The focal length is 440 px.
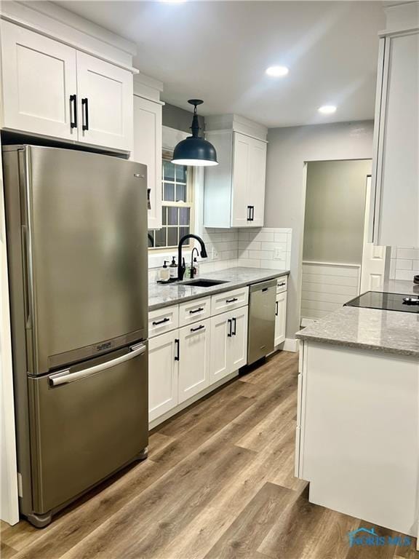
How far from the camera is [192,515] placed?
2201 mm

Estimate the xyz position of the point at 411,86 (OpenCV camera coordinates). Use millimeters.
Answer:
(973, -931, 2137)

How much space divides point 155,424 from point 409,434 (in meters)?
1.71

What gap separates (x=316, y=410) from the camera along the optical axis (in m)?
2.20

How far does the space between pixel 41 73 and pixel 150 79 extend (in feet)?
4.03

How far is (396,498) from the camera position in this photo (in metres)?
2.05

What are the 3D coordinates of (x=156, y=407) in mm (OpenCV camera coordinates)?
(-353, 854, 2963)

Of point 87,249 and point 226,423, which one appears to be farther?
point 226,423

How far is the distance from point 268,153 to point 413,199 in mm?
2995

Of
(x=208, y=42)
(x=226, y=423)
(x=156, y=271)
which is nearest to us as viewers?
(x=208, y=42)

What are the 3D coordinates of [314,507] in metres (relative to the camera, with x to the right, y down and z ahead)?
(0.54, 1.17, 2.27)

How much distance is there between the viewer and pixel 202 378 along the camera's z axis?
137 inches

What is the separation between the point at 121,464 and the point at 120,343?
71 cm

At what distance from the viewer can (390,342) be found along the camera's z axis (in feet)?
6.64

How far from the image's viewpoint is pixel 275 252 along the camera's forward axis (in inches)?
199

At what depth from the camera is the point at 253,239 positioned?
203 inches

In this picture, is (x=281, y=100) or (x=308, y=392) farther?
(x=281, y=100)

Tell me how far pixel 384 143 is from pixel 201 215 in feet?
8.17

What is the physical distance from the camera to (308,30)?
92.1 inches

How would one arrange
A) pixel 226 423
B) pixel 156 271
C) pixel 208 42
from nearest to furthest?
pixel 208 42 < pixel 226 423 < pixel 156 271

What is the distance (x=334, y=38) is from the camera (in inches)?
95.9

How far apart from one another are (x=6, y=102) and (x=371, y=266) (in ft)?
16.5

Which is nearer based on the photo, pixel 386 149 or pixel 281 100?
pixel 386 149
